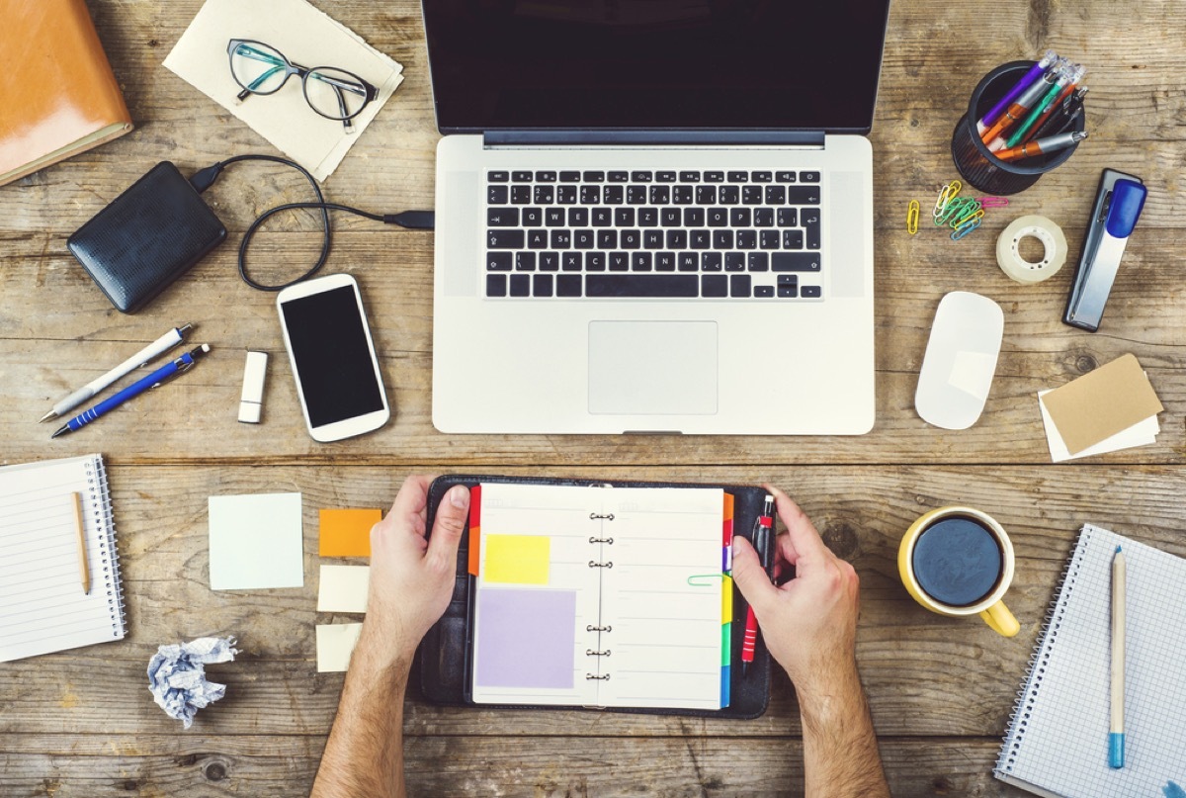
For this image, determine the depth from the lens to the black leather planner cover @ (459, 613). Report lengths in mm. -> Maybe 907 mm.
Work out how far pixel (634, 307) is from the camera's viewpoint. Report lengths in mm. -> The camera is 900 mm from pixel (634, 307).
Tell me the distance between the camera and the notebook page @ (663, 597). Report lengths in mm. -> 891 mm, roughly.
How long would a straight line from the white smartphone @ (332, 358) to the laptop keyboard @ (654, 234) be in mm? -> It comes to 283 mm.
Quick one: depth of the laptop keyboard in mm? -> Around 903 mm.
